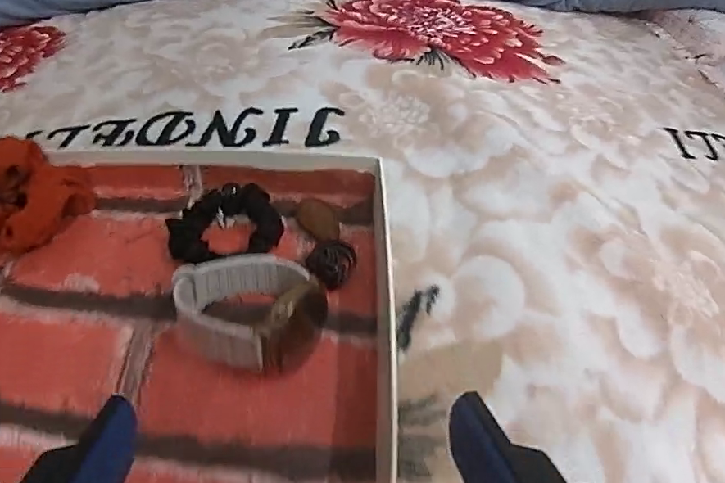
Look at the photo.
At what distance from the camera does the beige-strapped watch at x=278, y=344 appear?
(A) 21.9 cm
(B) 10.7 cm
A

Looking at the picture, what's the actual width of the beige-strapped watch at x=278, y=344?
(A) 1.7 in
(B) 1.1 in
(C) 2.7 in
C

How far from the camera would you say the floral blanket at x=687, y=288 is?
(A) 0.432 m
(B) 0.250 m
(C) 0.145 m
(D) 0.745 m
B

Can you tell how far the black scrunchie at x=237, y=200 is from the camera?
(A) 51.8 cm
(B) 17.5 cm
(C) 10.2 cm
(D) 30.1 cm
D

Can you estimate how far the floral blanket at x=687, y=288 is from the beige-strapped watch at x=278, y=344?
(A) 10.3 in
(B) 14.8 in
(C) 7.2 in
A

